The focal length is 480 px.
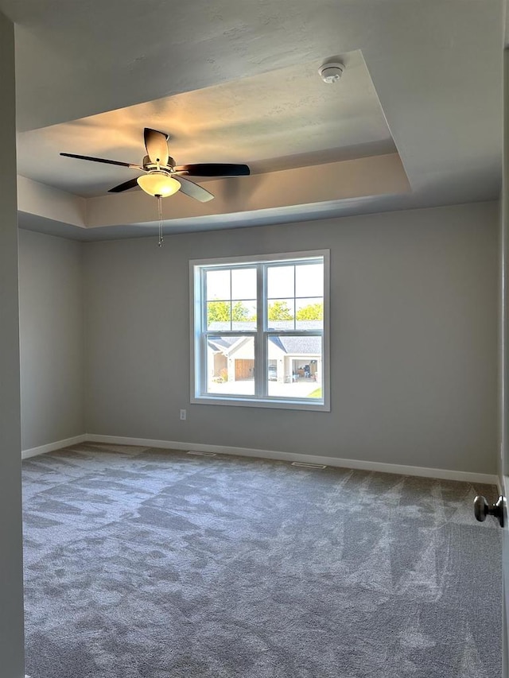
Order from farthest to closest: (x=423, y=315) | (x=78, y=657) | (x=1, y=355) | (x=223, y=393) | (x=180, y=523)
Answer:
(x=223, y=393), (x=423, y=315), (x=180, y=523), (x=78, y=657), (x=1, y=355)

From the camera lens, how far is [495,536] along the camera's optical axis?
319 centimetres

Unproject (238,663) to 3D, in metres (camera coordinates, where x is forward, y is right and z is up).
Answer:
(1.97, -0.07, -1.34)

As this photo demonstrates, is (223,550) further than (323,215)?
No

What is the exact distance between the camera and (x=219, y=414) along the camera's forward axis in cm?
541

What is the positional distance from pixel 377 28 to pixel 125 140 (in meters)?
2.30

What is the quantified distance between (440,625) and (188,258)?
171 inches

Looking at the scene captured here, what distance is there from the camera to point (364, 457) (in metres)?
4.75

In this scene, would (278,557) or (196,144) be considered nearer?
(278,557)

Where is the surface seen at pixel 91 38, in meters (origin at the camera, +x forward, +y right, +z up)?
(1.84, -0.63, 1.15)

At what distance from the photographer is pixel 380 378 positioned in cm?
468

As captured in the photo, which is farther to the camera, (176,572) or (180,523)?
(180,523)

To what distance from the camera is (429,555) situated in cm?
292

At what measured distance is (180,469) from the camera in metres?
4.75

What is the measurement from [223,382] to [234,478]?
1382mm

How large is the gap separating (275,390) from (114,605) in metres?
3.10

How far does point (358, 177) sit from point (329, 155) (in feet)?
1.04

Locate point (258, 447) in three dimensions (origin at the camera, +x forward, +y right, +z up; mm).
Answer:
(5227, 39, -1188)

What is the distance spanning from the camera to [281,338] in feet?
17.2

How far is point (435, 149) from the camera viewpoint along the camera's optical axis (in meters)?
3.05

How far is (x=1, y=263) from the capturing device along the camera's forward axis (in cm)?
170

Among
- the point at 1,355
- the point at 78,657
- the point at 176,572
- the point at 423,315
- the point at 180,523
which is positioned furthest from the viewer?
the point at 423,315

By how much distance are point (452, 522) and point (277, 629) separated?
5.79 ft
